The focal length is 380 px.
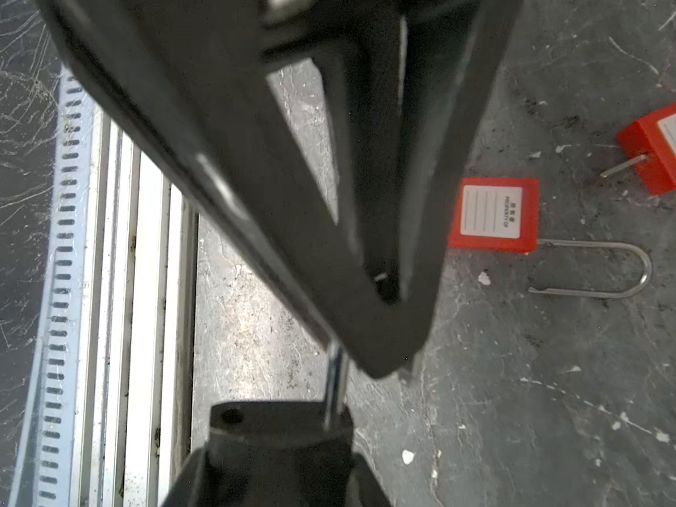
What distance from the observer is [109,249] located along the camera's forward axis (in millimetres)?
282

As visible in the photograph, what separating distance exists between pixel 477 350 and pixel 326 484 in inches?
7.18

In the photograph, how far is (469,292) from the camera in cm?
25.0

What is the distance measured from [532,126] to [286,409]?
0.23 metres

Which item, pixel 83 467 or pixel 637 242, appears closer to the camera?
pixel 637 242

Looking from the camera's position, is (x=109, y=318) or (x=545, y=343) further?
(x=109, y=318)

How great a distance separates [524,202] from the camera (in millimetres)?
232

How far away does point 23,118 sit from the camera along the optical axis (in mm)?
304

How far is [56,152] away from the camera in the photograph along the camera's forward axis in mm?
296

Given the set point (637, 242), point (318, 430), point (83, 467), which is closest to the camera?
point (318, 430)

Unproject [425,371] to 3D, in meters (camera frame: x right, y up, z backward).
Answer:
(0.052, -0.068, -0.248)

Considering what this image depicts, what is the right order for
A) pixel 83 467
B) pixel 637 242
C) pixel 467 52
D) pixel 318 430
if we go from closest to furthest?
pixel 467 52
pixel 318 430
pixel 637 242
pixel 83 467

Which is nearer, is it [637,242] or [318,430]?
[318,430]

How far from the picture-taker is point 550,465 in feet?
0.78

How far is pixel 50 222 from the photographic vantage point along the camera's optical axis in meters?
0.29

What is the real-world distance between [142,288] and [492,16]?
11.32 inches

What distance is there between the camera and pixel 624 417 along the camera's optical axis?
0.771 ft

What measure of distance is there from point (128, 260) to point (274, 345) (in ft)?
0.44

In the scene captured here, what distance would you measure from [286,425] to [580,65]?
0.27 meters

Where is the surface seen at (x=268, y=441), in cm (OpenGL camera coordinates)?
(-1.5, -3.7, -7.8)

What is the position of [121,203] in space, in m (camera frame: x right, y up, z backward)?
(-0.176, 0.038, -0.286)

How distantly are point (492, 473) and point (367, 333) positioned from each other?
0.707 ft

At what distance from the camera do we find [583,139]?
250 millimetres
